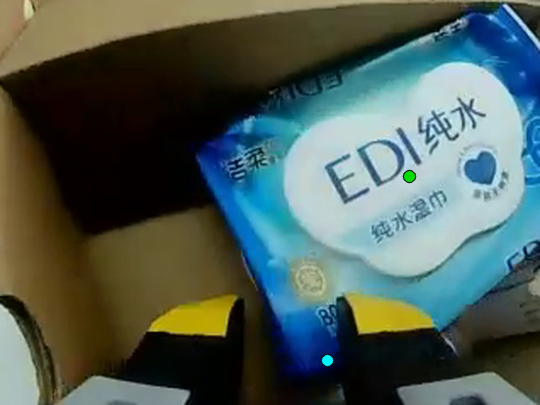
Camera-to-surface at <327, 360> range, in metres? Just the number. 0.119
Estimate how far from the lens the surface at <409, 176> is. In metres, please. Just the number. 0.130
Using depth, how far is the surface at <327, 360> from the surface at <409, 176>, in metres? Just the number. 0.075
